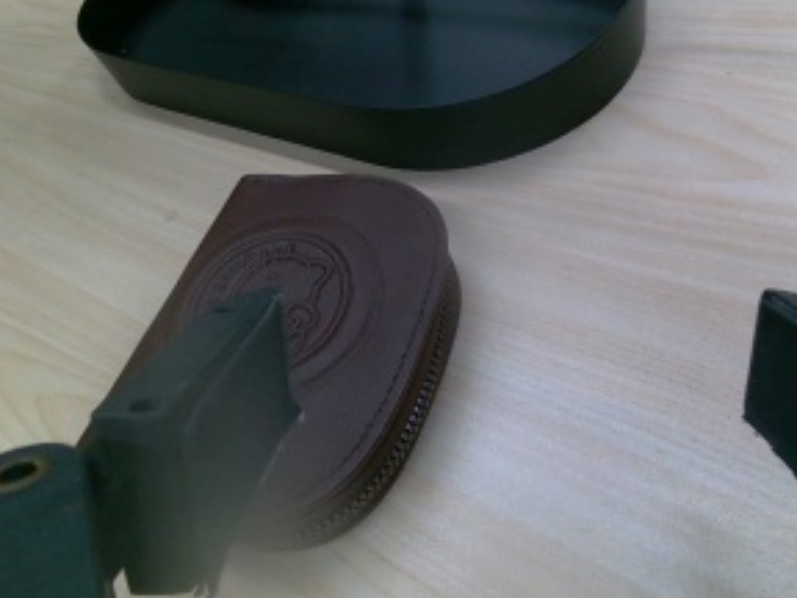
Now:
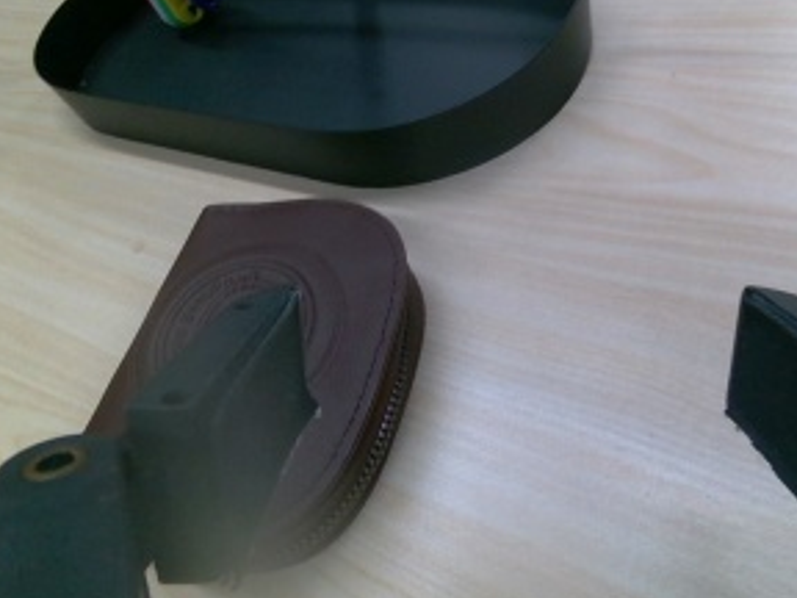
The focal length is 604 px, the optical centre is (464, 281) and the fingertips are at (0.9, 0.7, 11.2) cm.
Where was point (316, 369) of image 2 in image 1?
[347, 349]
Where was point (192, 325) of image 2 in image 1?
[224, 293]
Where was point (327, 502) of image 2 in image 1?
[354, 484]
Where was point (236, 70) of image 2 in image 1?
[280, 45]
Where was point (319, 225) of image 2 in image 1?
[359, 202]
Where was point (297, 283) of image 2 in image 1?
[332, 259]
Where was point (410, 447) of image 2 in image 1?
[440, 435]
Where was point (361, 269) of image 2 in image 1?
[400, 249]
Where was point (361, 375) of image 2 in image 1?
[396, 355]
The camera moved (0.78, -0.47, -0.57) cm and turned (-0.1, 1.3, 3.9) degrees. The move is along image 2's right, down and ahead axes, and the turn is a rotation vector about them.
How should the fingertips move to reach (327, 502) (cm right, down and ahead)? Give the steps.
Same point in image 1: (354, 484)
Lens distortion: small
Corrected for the turn = (354, 484) rotated by (0.1, -1.3, -3.9) degrees = (354, 491)
Parallax in x = 354 - 327 = 27 px
Pixels from centre = 354 - 464 = -110 px
Depth = (focal length * move right - pixels from centre * move ahead) / parallax = (604 * 0.78 - (-110) * (-0.57)) / 27 = (471.12 - 62.7) / 27 = 408.42 / 27 = 15.1 cm
Right of the camera = (x - centre x) * depth / focal length = (327 - 464) * 15.1 / 604 = -3.4 cm
Down from the camera = (y - centre y) * depth / focal length = (502 - 281) * 15.1 / 604 = 5.5 cm
Offset = (right, down, depth) - fingertips = (-3.4, 5.5, 15.1) - (0.9, 0.7, 11.2) = (-4.3, 4.8, 3.9) cm
Between the fingers? no
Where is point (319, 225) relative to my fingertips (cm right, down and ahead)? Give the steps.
Same point in image 1: (359, 202)
Lens distortion: small
Corrected for the turn = (359, 202) rotated by (0.1, -1.3, -3.9) degrees = (340, 208)
Parallax in x = 340 - 319 = 21 px
Pixels from centre = 340 - 464 = -124 px
Depth = (focal length * move right - pixels from centre * move ahead) / parallax = (604 * 0.78 - (-124) * (-0.57)) / 21 = (471.12 - 70.68) / 21 = 400.44 / 21 = 19.1 cm
Right of the camera = (x - centre x) * depth / focal length = (319 - 464) * 19.1 / 604 = -4.6 cm
Down from the camera = (y - centre y) * depth / focal length = (225 - 281) * 19.1 / 604 = -1.8 cm
Offset = (right, down, depth) - fingertips = (-4.6, -1.8, 19.1) - (0.9, 0.7, 11.2) = (-5.5, -2.5, 7.9) cm
Between the fingers? no
